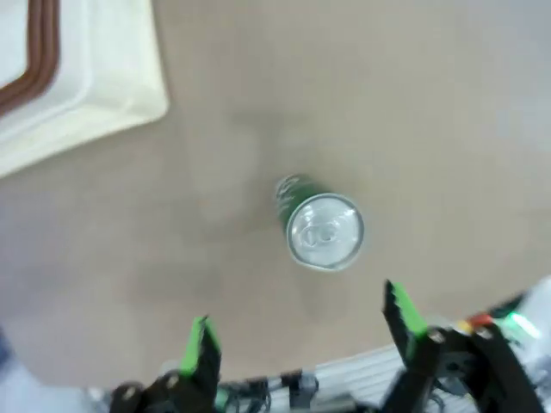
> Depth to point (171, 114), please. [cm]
29.8 cm
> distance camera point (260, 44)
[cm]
28.9 cm
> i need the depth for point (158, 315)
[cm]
34.3 cm
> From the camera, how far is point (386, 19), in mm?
290 mm
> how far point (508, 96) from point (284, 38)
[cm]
30.3 cm
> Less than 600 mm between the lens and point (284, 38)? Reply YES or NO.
YES
